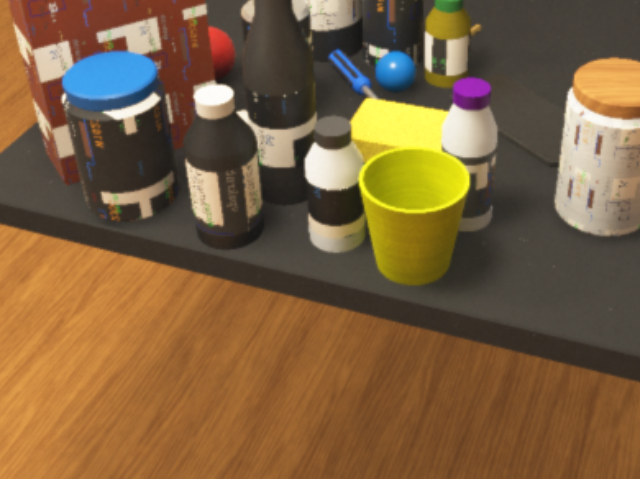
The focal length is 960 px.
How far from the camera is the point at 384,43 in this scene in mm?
1014

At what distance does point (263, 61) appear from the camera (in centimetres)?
77.6

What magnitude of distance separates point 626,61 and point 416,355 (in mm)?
904

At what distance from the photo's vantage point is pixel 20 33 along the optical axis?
0.841 m

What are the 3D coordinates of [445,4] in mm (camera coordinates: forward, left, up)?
(958, -128, 239)

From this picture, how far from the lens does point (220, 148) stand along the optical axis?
76.1 centimetres

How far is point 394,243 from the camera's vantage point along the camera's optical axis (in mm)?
745

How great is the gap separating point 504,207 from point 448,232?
12.6cm

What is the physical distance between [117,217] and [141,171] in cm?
5.3

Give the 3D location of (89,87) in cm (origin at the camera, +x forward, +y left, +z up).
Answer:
(78.5, 18.8, 12.4)

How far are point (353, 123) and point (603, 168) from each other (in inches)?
9.69

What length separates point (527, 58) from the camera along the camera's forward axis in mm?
1051

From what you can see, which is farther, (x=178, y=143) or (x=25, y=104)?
(x=25, y=104)

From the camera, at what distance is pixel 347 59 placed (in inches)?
40.43

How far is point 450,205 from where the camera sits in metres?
0.719
